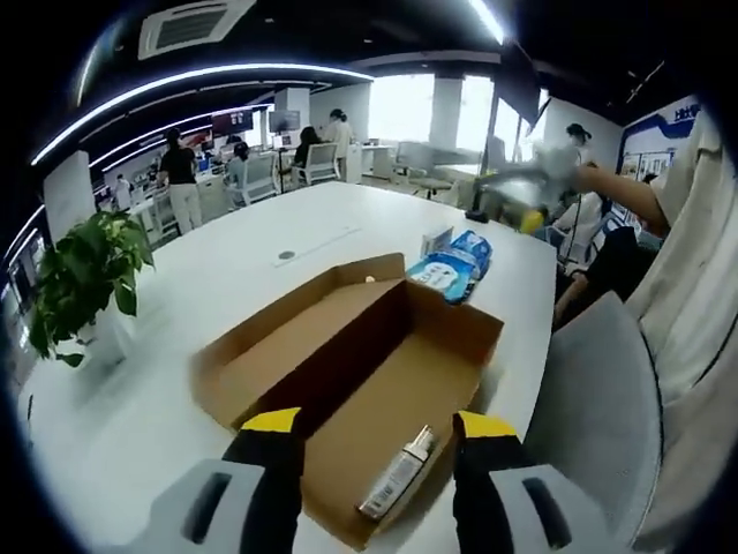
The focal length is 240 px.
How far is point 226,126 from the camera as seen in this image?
191.5 cm

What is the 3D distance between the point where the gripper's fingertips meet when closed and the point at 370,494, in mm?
143

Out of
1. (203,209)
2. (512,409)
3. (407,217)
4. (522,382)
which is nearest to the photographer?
(512,409)

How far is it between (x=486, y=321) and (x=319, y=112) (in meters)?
6.523

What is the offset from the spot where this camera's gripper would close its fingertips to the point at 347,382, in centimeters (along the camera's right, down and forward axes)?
(-4.0, 5.5, 17.9)

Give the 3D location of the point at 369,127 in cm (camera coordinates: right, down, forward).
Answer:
(-24.5, -381.6, 434.0)

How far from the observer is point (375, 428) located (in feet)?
0.855

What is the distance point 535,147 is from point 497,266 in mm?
334

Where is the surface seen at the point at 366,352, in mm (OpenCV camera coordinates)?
(-20, 68, 322)

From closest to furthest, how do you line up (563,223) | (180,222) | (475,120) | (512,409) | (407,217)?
(512,409)
(407,217)
(563,223)
(180,222)
(475,120)

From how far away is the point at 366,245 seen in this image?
0.616m

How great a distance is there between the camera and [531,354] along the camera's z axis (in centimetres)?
35.3

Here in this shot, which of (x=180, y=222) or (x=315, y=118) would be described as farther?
(x=315, y=118)

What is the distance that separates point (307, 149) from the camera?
2472 millimetres

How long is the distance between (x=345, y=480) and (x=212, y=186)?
120.90 inches

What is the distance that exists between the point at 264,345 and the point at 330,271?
18.5cm

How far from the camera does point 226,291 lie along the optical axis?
0.451 m

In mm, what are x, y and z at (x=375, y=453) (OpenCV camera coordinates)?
(-6, 170, 236)

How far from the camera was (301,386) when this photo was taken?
0.235m

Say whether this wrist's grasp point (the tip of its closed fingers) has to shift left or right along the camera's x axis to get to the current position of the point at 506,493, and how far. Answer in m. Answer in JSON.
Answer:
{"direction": "right", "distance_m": 0.037}

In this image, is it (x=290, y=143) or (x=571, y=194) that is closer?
(x=571, y=194)

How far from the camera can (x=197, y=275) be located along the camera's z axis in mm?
498

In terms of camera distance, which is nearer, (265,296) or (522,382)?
(522,382)

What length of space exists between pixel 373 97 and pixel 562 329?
18.786 feet

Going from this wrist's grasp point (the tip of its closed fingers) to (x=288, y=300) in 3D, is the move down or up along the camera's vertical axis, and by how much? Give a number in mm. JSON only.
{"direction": "up", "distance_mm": 52}

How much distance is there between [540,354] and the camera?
0.353 metres

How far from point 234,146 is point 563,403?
3.359m
